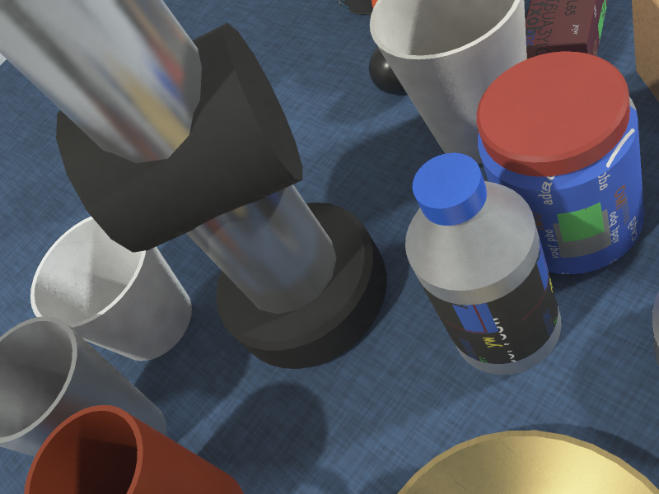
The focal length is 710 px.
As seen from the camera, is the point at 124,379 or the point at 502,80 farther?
the point at 124,379

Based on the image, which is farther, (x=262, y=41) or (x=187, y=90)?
(x=262, y=41)

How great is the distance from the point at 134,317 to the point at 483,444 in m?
0.23

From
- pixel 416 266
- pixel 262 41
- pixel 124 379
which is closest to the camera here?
pixel 416 266

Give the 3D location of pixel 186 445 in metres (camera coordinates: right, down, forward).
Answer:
(-0.090, 0.125, 0.450)

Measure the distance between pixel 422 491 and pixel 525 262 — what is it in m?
0.13

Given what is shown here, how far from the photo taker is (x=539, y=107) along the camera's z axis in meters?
0.35

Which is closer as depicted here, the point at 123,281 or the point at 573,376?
the point at 573,376

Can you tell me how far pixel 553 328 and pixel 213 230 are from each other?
0.19m

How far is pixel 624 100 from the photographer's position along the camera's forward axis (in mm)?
335

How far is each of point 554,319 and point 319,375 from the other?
0.15m

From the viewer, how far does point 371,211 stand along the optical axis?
497mm

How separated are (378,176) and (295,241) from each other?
137mm

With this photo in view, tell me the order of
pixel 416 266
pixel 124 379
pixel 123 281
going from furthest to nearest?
pixel 123 281
pixel 124 379
pixel 416 266

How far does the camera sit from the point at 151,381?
1.602 ft

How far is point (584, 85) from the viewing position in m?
0.35

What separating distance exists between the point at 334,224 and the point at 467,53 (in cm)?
13.4

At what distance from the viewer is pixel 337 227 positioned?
454mm

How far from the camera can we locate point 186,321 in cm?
50.1

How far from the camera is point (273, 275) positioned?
400 mm

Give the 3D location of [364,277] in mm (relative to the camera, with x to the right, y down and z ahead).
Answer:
(21, 18, 427)

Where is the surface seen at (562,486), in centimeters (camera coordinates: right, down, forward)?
(11.2, 11.5, 34.4)

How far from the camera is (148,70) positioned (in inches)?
11.22
